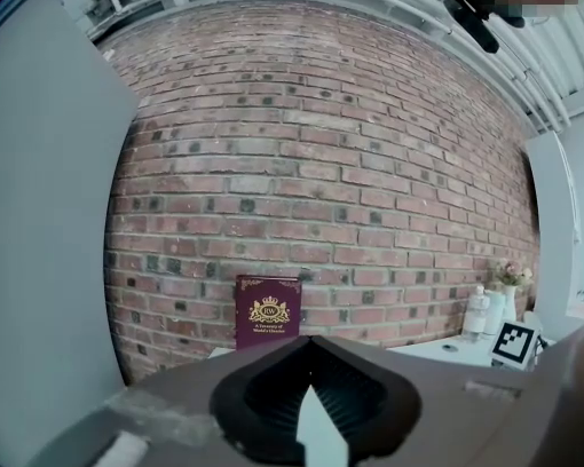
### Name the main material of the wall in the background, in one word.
Brick

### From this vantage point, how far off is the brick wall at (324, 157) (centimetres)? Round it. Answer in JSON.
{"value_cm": 47}

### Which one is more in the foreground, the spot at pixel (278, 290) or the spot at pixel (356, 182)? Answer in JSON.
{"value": "spot at pixel (278, 290)"}

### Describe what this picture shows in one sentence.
A wide-angle wrist or gripper camera view shows a maroon book with gold decoration standing in front of a brick wall, with bottles, flowers and a black-and-white square marker on a white surface to the right.

